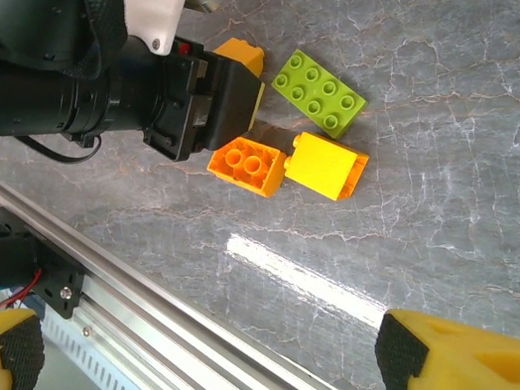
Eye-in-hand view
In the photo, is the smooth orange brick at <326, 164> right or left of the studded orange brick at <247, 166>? right
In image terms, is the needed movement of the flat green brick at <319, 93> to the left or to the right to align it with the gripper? left
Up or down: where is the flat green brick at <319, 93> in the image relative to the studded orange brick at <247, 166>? up
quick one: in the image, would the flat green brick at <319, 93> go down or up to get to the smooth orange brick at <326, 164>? down
